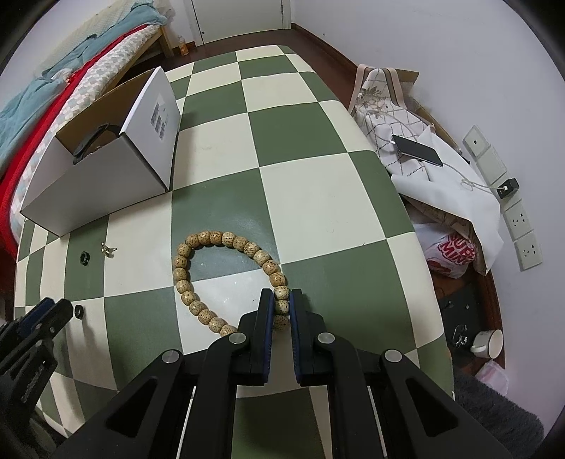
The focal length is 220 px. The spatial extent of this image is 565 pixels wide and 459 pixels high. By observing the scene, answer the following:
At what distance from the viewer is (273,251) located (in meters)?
0.140

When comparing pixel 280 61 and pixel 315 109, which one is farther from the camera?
pixel 280 61

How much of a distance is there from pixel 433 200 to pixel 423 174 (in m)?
0.097

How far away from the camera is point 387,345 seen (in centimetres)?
11.4

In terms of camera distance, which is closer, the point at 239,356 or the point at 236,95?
the point at 239,356

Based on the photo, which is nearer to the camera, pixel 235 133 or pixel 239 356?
pixel 239 356

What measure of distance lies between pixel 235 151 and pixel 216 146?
0.071ft

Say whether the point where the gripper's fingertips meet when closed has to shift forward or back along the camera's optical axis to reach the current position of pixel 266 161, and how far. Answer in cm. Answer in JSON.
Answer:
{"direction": "forward", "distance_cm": 3.7}

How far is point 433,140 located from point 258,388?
2.372 ft

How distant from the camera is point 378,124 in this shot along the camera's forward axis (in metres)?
0.490

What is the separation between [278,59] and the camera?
242 mm

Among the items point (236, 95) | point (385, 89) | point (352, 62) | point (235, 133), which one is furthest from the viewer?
point (352, 62)

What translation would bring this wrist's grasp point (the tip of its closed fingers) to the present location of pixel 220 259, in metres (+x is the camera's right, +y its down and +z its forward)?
(-0.041, -0.024, 0.010)

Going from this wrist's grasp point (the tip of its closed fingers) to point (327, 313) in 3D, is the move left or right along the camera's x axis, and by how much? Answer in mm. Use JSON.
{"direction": "right", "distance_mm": 27}

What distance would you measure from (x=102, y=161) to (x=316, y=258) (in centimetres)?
16.5

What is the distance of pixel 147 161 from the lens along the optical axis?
0.125 m

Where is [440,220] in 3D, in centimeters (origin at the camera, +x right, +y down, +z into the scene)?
(38.9, -4.7, 42.6)

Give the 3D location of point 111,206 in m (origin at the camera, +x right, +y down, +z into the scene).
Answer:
(-0.153, -0.030, 0.151)

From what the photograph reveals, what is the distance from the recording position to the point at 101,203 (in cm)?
14.2

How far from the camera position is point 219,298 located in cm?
13.1

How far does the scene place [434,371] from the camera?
0.337 feet

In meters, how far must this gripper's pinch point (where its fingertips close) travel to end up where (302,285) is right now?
0.015

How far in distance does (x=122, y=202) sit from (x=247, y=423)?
19.7cm

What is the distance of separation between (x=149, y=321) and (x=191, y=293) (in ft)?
0.141

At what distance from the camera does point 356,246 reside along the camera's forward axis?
13.8cm

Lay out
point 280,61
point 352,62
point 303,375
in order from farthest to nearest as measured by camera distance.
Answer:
point 352,62, point 280,61, point 303,375

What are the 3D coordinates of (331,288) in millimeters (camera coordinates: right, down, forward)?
(31, 30, 130)
